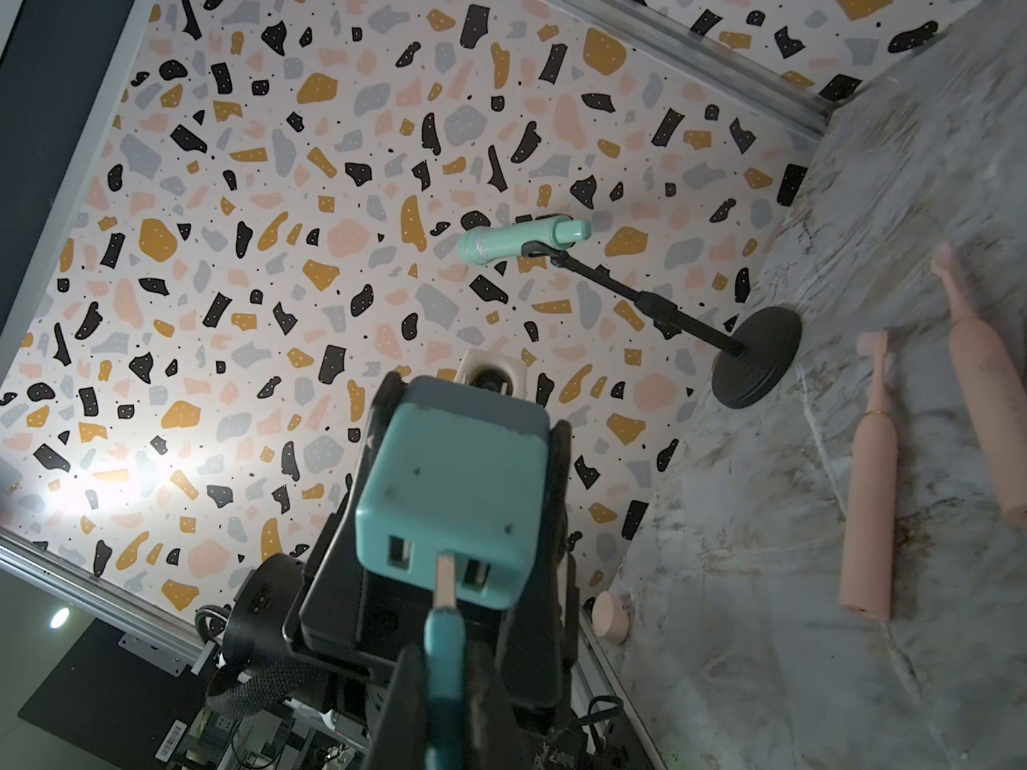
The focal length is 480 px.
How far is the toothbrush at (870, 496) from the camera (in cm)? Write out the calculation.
Real span ≈ 20.6 cm
Edge pixels: (864, 614), (879, 331)
Apparent span = √((879 − 864)² + (614 − 331)²) = 283 px
Depth = focal length × real span ÷ apparent span = 480 × 20.6 ÷ 283 = 34.9 cm
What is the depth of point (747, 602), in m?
0.406
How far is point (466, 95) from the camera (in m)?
0.691
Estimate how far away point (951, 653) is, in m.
0.257
